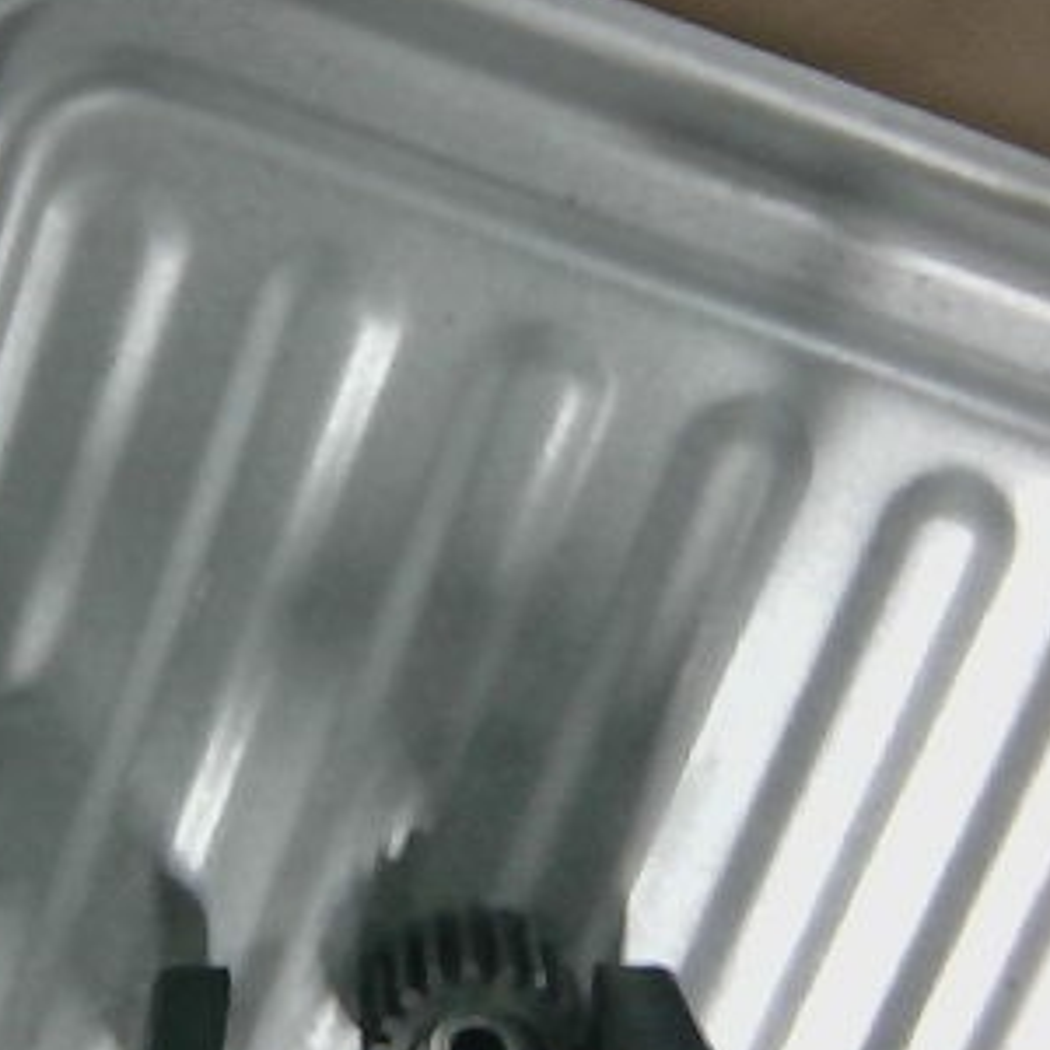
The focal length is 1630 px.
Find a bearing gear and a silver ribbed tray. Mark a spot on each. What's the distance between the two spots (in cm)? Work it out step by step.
Bearing gear: at (474, 1020), depth ≈ 14.7 cm
Silver ribbed tray: at (327, 400), depth ≈ 14.7 cm
Offset in the image plane ≈ 5.8 cm
Depth offset = 14.7 − 14.7 = 0.0 cm
Total distance = √(offset in the image plane² + depth offset²) = √(5.8² + 0.0²) = 5.8 cm
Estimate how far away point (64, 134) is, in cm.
14.2
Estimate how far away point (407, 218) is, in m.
0.144
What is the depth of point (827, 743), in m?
0.153
